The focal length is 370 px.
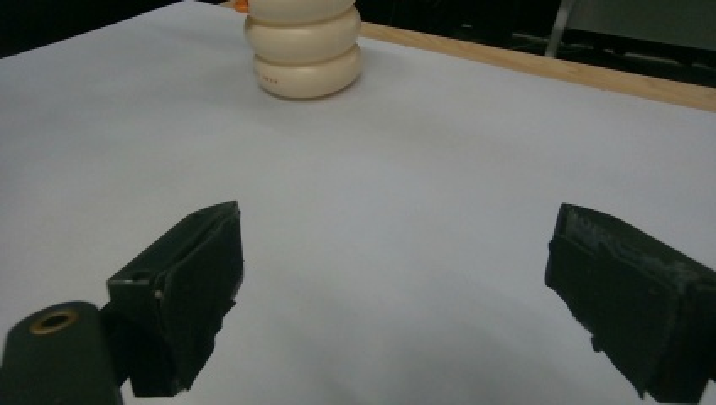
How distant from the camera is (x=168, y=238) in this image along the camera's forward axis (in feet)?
0.238

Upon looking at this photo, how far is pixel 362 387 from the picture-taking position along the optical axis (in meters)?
0.154

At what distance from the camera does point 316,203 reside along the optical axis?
9.25 inches

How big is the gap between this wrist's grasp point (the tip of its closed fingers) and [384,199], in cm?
12.2

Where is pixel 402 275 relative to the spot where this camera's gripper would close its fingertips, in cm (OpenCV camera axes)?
(1.5, 3.2, 8.0)

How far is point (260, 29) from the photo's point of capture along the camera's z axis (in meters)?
0.292

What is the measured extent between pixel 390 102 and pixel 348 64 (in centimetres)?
5.0

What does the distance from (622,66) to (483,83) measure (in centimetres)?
178.3

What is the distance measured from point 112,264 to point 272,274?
0.094 m

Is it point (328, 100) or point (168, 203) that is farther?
point (328, 100)

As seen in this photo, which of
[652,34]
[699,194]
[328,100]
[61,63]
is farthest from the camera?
[652,34]

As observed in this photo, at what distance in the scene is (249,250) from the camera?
20.9 cm

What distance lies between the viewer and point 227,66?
1.286 ft

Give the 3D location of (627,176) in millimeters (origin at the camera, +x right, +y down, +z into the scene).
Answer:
(178, -17, 240)

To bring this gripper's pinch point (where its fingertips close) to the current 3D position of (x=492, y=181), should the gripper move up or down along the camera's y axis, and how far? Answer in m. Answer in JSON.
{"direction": "up", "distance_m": 0.020}

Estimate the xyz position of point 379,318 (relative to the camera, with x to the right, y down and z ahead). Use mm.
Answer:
(10, 56, 176)

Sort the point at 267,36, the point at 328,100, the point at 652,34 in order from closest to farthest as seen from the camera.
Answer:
the point at 267,36 → the point at 328,100 → the point at 652,34

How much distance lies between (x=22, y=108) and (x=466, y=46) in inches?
18.69

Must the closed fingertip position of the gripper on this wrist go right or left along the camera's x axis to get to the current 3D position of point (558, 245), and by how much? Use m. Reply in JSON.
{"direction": "right", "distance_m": 0.036}

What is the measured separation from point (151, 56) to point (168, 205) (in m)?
0.277

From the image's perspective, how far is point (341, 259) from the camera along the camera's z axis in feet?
0.663

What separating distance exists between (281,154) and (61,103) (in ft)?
0.804

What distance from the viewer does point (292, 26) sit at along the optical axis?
11.16 inches

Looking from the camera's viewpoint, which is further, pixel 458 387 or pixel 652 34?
pixel 652 34

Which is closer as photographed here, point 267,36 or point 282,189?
point 282,189

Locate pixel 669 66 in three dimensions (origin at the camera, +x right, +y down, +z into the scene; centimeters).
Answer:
(140.1, -60.9, 163.6)

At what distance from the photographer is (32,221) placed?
23.4 cm
